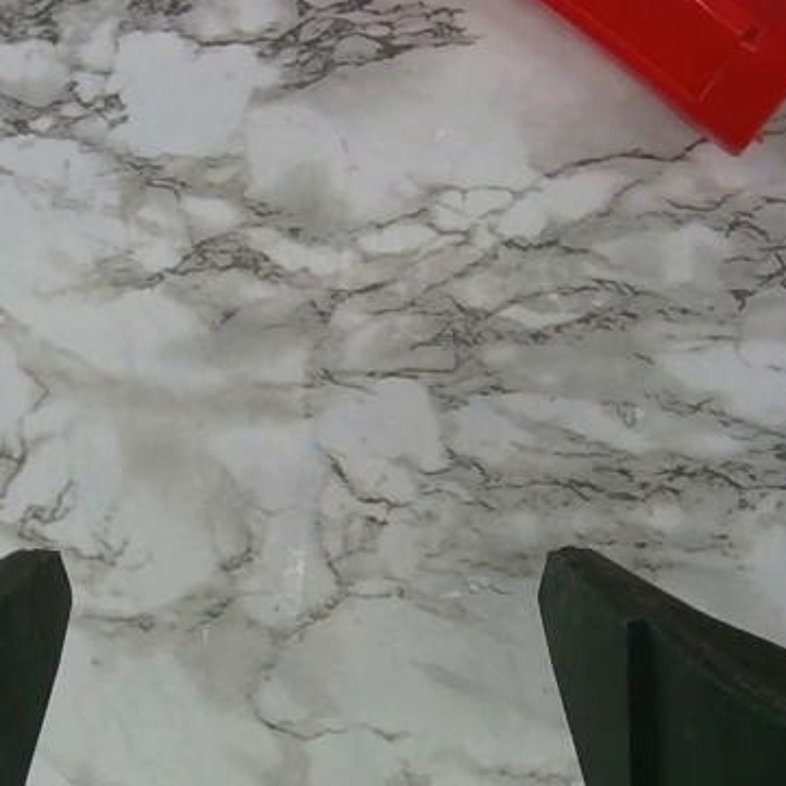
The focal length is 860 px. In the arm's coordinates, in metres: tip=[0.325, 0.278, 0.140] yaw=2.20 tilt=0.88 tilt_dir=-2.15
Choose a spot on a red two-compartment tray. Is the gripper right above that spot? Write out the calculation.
Red two-compartment tray: pixel (719, 18)
Where the gripper would land: (478, 497)
Offset right in the image: about 0.067 m
Offset up in the image: about 0.114 m
Image right, in the arm's axes = (cos(yaw), sin(yaw)) = (cos(2.20), sin(2.20)) = (-0.589, 0.808)
Image up, in the arm's axes = (-sin(yaw), cos(yaw)) = (-0.808, -0.589)
Move = offset right * image right + offset up * image up = 0.067 * (-0.589, 0.808) + 0.114 * (-0.808, -0.589) = (-0.132, -0.013) m
Goal = tip + move = (0.325, 0.278) + (-0.132, -0.013) = (0.193, 0.265) m
Length of the move = sqrt((-0.132)^2 + (-0.013)^2) = 0.133 m
Lined up (within 0.02 m)? 0.133 >= 0.02, so no
